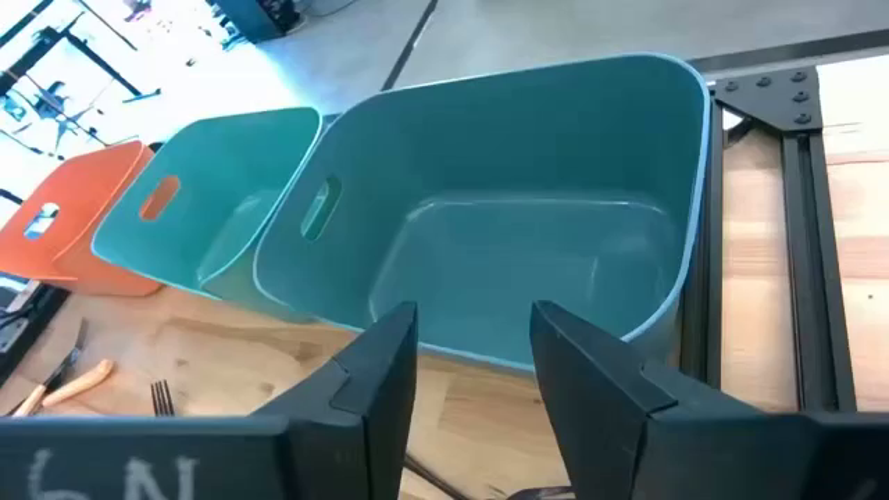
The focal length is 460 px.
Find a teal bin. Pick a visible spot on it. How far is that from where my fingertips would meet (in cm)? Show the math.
Where the fingertips would meet: at (488, 326), depth ≈ 10.9 cm
Teal bin: at (184, 224), depth ≈ 54.0 cm
Ahead = object depth − fingertip depth = 54.0 − 10.9 = 43.1 cm
Right of the fingertips ≈ -32.2 cm
Down from the fingertips ≈ -4.8 cm
Total distance = √(ahead² + right² + down²) = √(43.1² + (-32.2)² + (-4.8)²) = 54.0 cm
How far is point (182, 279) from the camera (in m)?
0.534
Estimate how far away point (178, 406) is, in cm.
45.2
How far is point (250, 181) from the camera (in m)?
0.574
